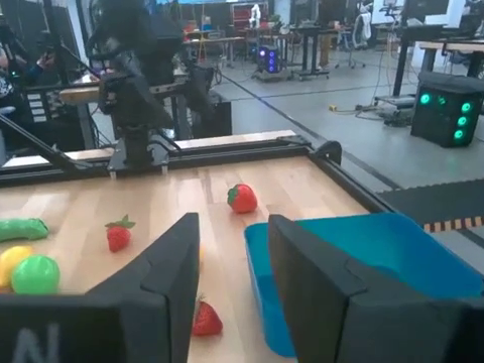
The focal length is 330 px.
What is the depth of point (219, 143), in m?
0.800
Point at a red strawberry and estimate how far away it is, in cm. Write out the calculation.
Location: (119, 235)
Endpoints: (115, 222), (126, 246)
Size in pixels = sqrt((126 - 115)**2 + (246 - 222)**2) = 26 px
Physical size ~ 3.7 cm
Distance = focal length * physical size / size in pixels = 330 * 3.7 / 26 = 47.0 cm
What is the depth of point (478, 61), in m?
3.020
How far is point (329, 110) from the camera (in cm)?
409.7
